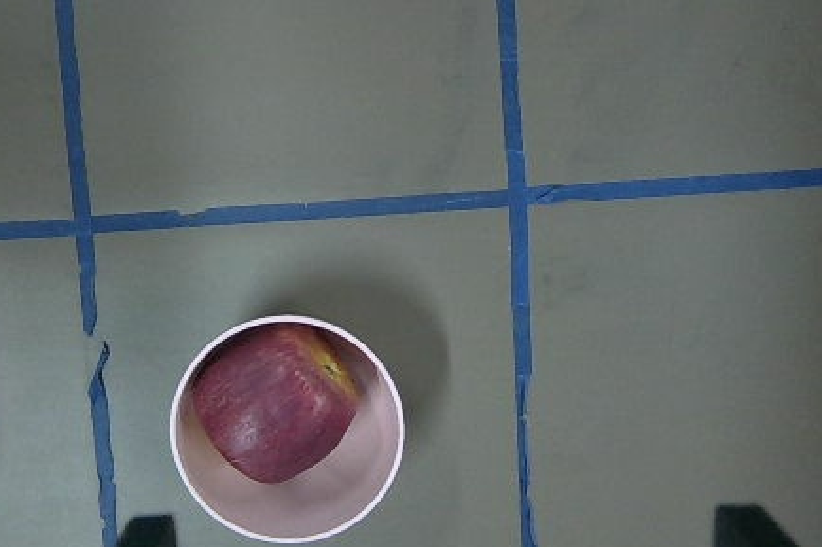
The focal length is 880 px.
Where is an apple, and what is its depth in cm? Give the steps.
Location: (277, 396)
Edge pixels: (214, 445), (334, 356)
Size in the image = √((334 - 214)² + (445 - 356)²) = 149 px
True size ≈ 7.9 cm
Depth = focal length × true size / size in the image = 880 × 7.9 / 149 = 46.7 cm
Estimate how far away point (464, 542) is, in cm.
50.7
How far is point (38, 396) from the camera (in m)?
0.50
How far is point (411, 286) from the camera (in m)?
0.49
